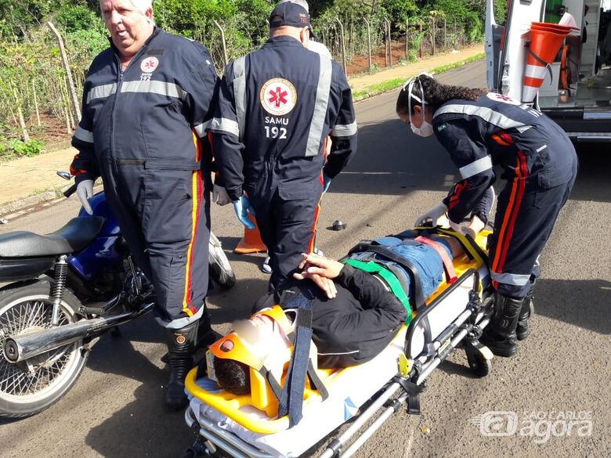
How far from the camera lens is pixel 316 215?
128 inches

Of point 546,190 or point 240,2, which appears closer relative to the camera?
point 546,190

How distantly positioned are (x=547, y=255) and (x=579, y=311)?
96 cm

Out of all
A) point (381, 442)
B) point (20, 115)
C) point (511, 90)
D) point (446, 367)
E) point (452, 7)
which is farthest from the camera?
point (452, 7)

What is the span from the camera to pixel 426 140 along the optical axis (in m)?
9.09

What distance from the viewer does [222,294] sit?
437 cm

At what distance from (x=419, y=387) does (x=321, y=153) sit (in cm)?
144

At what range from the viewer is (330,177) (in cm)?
367

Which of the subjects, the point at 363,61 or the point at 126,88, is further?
the point at 363,61

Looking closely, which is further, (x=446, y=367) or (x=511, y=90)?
(x=511, y=90)

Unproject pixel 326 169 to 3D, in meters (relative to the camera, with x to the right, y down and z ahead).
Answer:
(0.14, -0.41, 3.60)

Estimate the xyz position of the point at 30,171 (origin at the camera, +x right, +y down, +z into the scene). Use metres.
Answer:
(-4.52, -0.95, 8.67)

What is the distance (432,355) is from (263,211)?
4.17 ft

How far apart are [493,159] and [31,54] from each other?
1049cm

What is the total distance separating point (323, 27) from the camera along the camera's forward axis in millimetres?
19406

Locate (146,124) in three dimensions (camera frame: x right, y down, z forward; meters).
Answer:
(-0.85, -0.56, 2.82)

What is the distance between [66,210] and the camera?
6.88m

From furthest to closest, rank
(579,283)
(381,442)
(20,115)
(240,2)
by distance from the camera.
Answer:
(240,2)
(20,115)
(579,283)
(381,442)

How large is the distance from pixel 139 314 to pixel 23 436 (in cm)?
92

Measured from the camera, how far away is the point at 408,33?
26.5m

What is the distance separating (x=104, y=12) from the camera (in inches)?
113

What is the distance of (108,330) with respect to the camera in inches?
132

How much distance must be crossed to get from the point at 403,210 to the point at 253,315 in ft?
12.3
